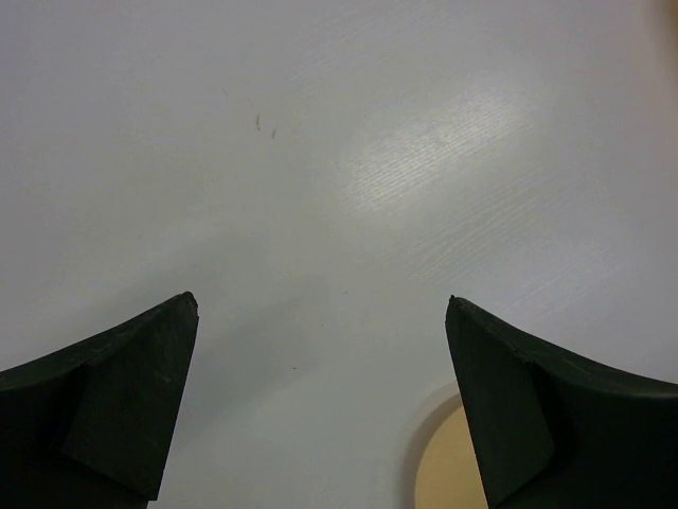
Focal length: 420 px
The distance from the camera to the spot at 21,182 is 34.7 centimetres.
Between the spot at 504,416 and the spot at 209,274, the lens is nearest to the spot at 504,416.
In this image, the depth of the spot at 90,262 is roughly 35.6 centimetres.
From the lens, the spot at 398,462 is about 39.3 centimetres away.
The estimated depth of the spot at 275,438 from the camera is 38.1 centimetres.
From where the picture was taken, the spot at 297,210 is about 36.8 centimetres away.
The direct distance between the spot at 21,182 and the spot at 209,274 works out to 17.3 centimetres.
